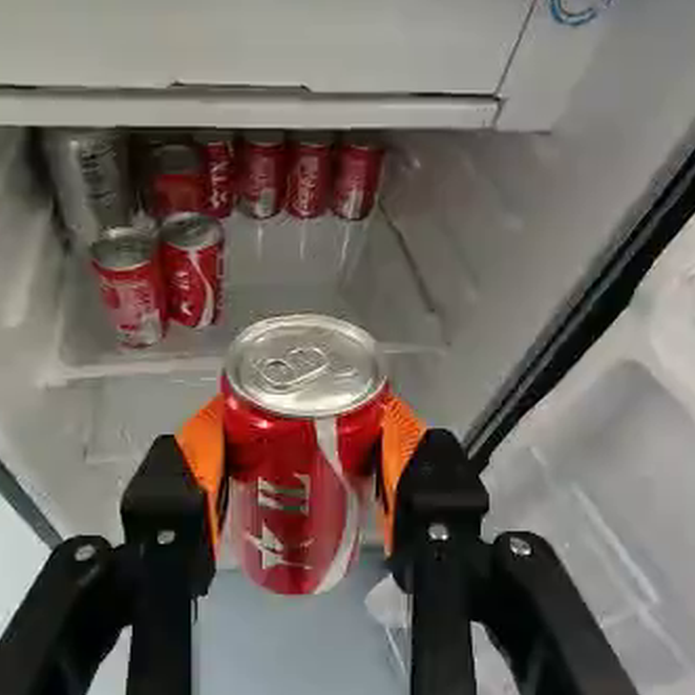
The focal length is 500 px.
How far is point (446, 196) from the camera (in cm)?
50.4
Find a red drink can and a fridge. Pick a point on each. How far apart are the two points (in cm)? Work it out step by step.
Red drink can: pixel (305, 376), depth ≈ 15.6 cm
Fridge: pixel (641, 40), depth ≈ 27.6 cm
Difference in the image plane ≈ 25.7 cm
Depth difference = 27.6 - 15.6 = 12.0 cm
Distance = √(difference in the image plane² + depth difference²) = √(25.7² + 12.0²) = 28.4 cm
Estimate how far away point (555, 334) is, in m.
0.385
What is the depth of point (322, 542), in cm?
16.5
